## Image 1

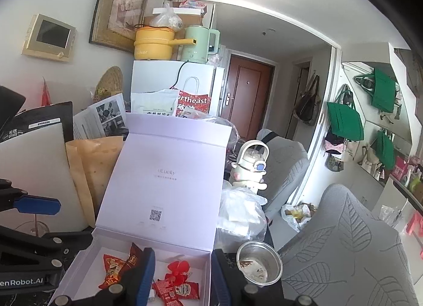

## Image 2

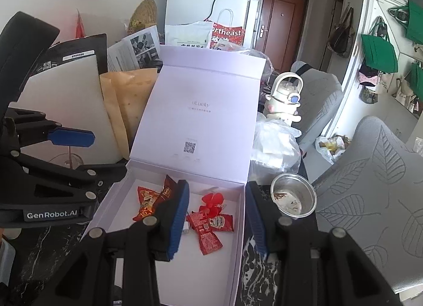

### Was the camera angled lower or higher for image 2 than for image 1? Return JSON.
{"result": "lower"}

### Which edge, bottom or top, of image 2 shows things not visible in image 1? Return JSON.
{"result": "bottom"}

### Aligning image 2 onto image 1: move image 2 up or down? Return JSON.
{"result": "down"}

